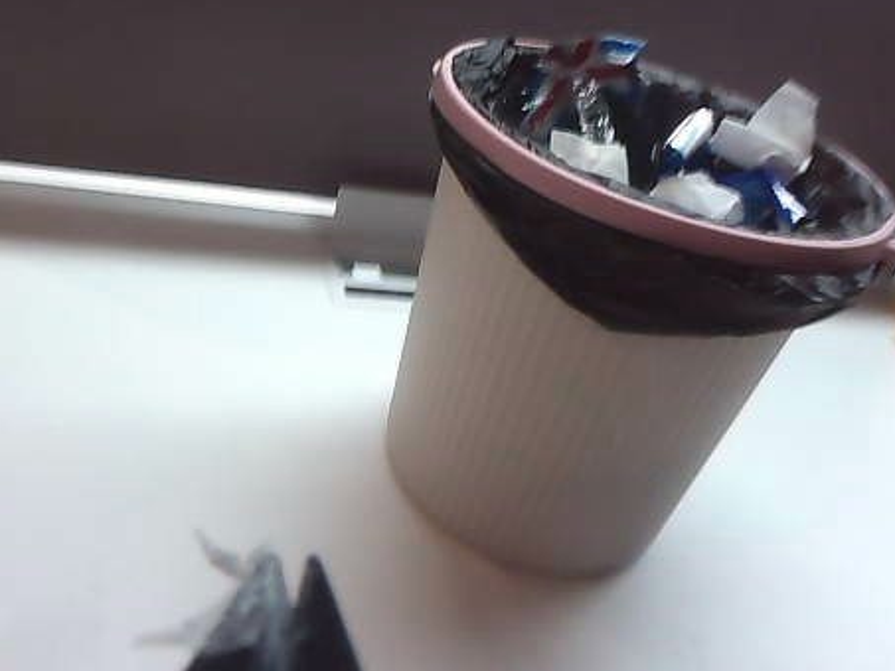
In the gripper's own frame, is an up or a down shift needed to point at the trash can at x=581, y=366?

down

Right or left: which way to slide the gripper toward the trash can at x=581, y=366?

right

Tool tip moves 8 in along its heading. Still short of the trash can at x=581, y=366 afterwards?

yes

